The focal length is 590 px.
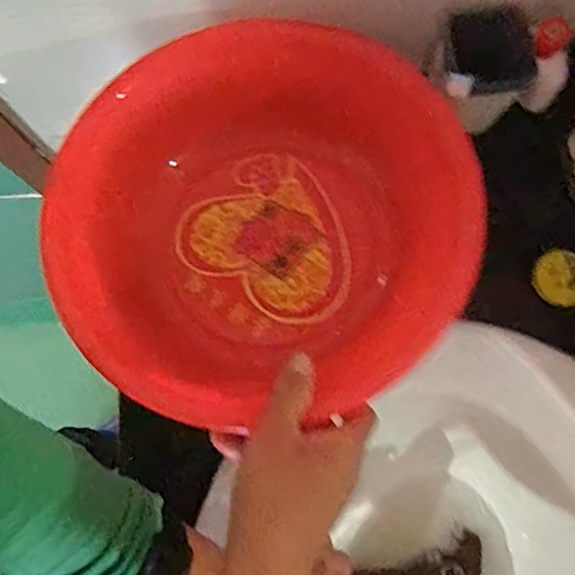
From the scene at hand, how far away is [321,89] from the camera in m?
0.45

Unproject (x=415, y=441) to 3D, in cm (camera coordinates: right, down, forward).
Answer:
(12.7, 15.1, 60.2)

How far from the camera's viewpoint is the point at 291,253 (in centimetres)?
47.5

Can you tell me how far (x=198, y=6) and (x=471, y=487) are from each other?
0.52 meters

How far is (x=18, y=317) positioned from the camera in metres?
1.25

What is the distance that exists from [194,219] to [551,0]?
349 millimetres

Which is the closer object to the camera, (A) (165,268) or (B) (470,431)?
(A) (165,268)

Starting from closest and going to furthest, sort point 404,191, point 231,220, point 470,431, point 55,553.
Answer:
point 55,553, point 404,191, point 231,220, point 470,431

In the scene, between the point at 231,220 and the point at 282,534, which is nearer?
the point at 282,534

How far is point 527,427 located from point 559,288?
127 mm

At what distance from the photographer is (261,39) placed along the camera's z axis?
0.43 metres

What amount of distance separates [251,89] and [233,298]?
0.17 meters

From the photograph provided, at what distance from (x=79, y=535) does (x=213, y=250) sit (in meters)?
0.23

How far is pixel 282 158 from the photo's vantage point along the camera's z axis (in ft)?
1.61

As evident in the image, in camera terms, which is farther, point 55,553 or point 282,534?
point 55,553

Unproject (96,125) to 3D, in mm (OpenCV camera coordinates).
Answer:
(-144, -123, 430)

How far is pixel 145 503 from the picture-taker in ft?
1.25

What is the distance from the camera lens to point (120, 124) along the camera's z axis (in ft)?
1.46

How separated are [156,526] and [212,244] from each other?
0.697 feet

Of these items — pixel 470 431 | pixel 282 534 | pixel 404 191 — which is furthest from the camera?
pixel 470 431

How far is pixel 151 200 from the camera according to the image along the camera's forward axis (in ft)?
1.55

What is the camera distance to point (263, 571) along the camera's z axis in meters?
0.29

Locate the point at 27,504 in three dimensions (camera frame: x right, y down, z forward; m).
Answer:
(-0.140, 0.116, 0.321)
